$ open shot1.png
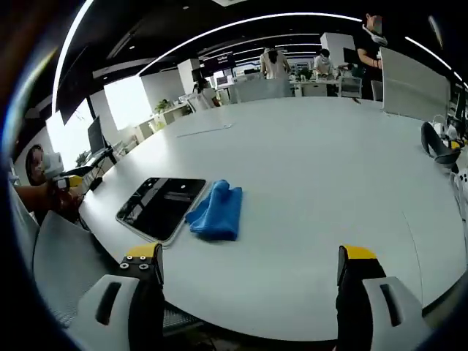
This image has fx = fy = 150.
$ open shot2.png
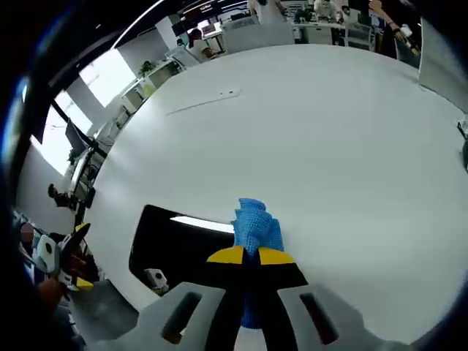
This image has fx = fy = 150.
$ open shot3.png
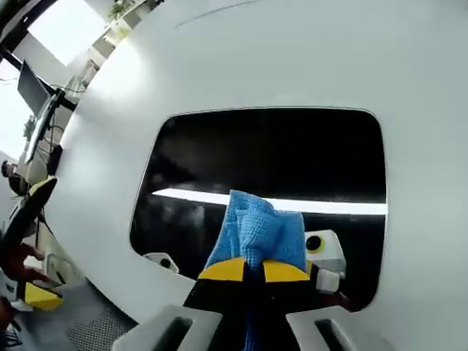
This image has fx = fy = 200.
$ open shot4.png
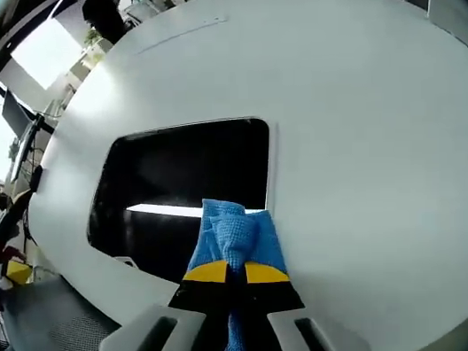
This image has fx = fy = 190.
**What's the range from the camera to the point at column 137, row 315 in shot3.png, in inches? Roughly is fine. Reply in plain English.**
Maybe 6 in.

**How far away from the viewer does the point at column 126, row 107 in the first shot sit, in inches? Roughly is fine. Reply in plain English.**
123 in.

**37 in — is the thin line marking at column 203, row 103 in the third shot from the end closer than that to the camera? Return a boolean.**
True

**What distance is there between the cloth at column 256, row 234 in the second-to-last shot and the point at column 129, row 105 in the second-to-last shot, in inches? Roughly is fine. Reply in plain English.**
Around 12 in, point to point.

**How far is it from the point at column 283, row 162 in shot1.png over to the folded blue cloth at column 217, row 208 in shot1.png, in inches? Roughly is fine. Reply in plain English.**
Roughly 6 in.

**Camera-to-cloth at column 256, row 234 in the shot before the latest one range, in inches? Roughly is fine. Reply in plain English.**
The camera is 4 in from the cloth at column 256, row 234 in the shot before the latest one.

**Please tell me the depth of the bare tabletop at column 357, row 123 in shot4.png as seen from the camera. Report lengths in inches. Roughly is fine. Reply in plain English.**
I'd say 6 in.

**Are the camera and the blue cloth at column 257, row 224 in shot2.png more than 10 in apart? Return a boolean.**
False

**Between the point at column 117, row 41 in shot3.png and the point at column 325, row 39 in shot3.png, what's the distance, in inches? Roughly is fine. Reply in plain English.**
Best guess: 176 in.

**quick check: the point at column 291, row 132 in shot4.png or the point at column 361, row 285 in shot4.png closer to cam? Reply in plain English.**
It's the point at column 361, row 285 in shot4.png.

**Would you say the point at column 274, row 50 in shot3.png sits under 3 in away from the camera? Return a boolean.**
False

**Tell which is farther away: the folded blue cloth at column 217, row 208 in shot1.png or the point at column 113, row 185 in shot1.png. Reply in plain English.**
The point at column 113, row 185 in shot1.png is farther.

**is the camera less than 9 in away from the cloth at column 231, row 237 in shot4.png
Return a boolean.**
True

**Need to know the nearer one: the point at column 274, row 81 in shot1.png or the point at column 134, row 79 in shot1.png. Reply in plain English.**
The closer one is the point at column 274, row 81 in shot1.png.

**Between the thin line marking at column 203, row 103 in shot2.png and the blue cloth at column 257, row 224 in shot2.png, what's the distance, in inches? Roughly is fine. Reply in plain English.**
~16 in

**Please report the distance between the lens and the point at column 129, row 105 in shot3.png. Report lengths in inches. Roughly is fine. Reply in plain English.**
It's about 11 in away.

